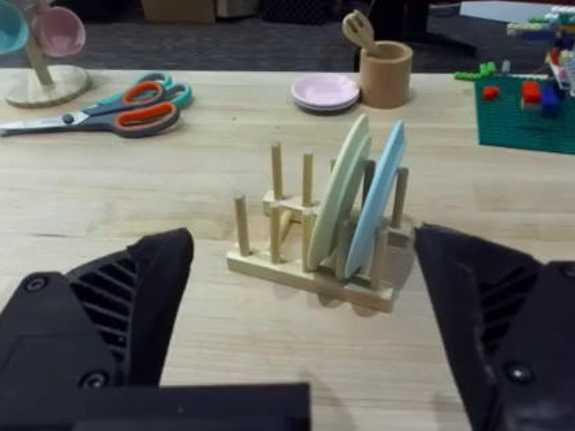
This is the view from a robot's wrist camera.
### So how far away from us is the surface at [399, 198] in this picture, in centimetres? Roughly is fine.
37 centimetres

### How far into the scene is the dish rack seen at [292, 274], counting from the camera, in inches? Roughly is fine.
14 inches

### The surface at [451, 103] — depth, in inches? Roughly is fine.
22 inches

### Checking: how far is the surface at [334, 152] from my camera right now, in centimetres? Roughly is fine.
50 centimetres

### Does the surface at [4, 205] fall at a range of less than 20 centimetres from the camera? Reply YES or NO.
NO

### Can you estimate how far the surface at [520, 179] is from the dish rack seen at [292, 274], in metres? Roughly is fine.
0.25 metres

